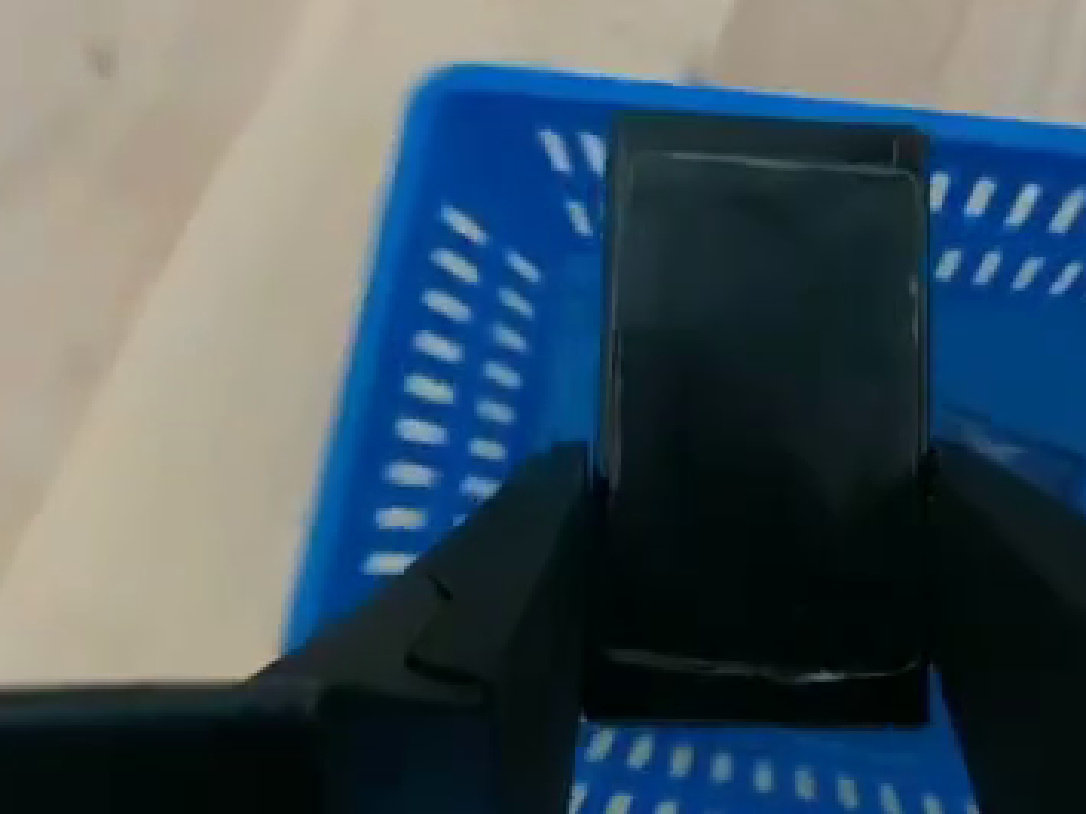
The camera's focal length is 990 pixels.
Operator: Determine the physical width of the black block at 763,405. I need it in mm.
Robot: 31 millimeters
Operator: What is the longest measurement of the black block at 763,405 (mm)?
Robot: 59 millimeters
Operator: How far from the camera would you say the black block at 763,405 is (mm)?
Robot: 97 millimeters
